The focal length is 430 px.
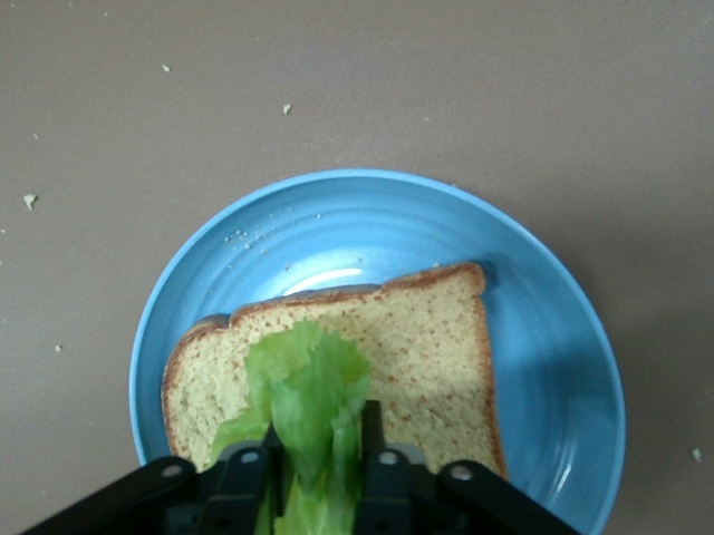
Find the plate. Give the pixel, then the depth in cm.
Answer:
[536,279], 16.6 cm

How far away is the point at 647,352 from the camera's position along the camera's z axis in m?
0.176

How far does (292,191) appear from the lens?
0.174m

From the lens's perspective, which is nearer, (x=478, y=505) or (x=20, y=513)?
(x=478, y=505)

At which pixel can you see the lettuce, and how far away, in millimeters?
[307,385], 128 millimeters

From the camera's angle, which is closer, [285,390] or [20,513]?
[285,390]

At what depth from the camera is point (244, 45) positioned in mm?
194

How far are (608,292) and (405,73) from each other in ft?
0.410

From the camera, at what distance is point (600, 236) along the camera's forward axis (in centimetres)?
17.5

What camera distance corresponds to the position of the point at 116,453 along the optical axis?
0.748 feet

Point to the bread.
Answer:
(435,346)

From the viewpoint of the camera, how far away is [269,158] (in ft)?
0.649

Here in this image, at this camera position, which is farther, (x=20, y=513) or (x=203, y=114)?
(x=20, y=513)

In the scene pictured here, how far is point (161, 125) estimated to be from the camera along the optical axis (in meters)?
0.205

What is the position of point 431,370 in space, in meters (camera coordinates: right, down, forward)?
(0.028, 0.039, 0.166)

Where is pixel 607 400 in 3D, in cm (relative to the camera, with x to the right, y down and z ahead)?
(9.1, 4.9, 15.8)

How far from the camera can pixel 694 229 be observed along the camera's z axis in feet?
0.552

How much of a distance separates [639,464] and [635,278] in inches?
3.12

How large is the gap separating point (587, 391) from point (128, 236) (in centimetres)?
21.8

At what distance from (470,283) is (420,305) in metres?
0.021
